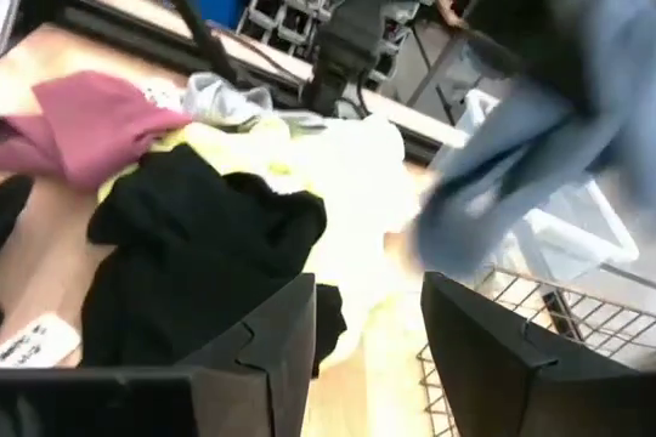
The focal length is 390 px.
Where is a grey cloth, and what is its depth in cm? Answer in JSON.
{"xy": [219, 105], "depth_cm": 41.6}
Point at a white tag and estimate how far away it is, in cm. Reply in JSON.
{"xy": [45, 340], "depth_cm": 26.8}
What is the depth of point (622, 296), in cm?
246.8
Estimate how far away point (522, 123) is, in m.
0.184
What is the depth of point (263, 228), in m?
0.280
